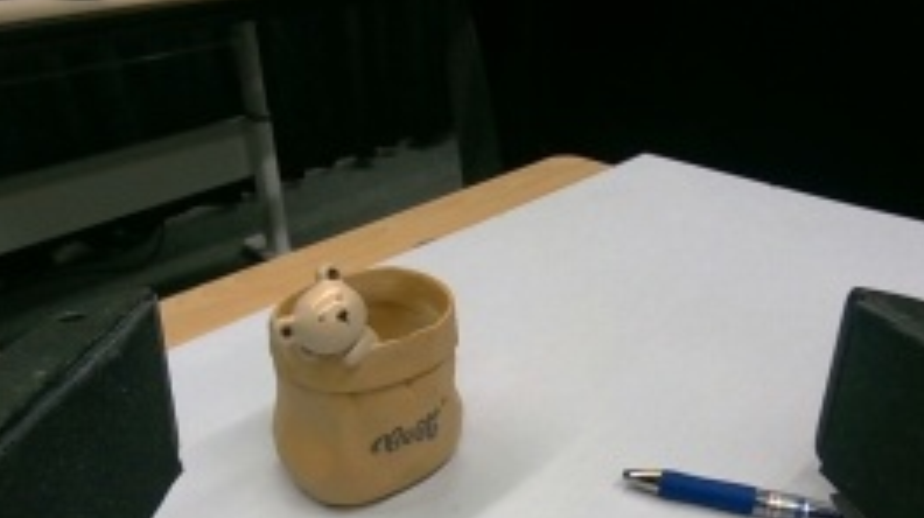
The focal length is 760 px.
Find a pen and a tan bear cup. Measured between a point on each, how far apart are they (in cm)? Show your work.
Pen: at (736, 498), depth ~ 31.4 cm
Tan bear cup: at (369, 397), depth ~ 30.0 cm
Gap in the image plane ~ 15.6 cm
Depth gap = 31.4 - 30.0 = 1.4 cm
Distance = sqrt(gap in the image plane**2 + depth gap**2) = sqrt(15.6**2 + 1.4**2) = 15.7 cm
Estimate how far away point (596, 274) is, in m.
0.508
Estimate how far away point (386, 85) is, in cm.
262.8
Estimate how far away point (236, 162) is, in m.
1.899
